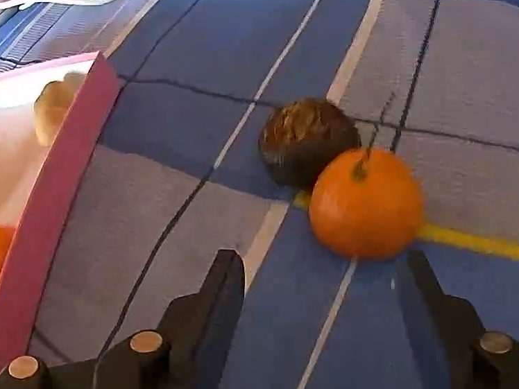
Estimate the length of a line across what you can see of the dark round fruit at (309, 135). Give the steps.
True span ≈ 3.9 cm
Edge pixels: (270, 172), (339, 108)
Apparent span = √((339 − 270)² + (172 − 108)²) = 94 px
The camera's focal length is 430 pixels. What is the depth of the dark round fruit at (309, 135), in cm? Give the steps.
Distance = focal length × true span ÷ apparent span = 430 × 3.9 ÷ 94 = 17.8 cm
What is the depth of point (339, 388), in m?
0.126
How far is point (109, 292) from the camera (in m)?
0.160
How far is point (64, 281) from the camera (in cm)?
16.7
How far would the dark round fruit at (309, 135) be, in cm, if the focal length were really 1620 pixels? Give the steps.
Distance = focal length × true span ÷ apparent span = 1620 × 3.9 ÷ 94 = 67.2 cm
